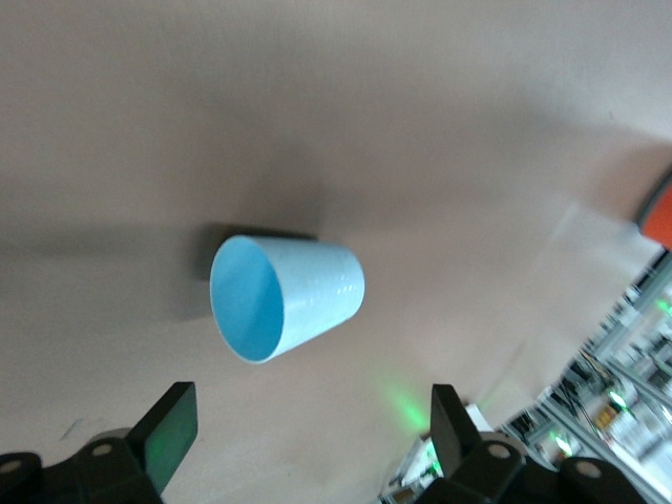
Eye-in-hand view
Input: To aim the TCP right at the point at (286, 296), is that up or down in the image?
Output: up
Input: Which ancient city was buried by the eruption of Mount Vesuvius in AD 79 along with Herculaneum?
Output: Pompeii
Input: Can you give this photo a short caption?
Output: A light blue cup lies on its side on a pale surface in front of an open robot gripper.
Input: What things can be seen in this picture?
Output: There is a light blue cup on its side, two dark gripper fingers, part of an orange-red object with a dark edge, and some metal framing with equipment.
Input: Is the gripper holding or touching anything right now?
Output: No, its fingers are open and not holding or touching anything.
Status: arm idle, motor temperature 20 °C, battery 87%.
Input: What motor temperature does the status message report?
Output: 20 °C
